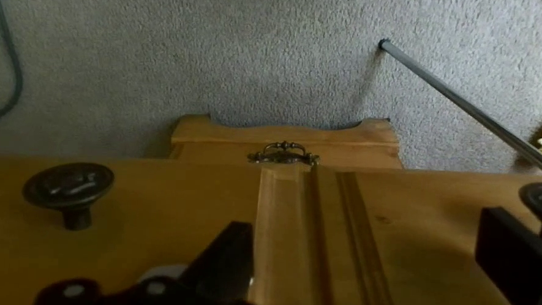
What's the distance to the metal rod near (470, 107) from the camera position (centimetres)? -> 58.1 cm
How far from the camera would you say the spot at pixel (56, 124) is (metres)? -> 0.836 m
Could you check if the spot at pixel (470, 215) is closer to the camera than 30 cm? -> Yes
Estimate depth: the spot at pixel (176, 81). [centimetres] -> 78.8 cm
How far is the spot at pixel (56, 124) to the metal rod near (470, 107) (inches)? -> 27.6 in
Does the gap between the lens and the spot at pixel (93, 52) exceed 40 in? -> No
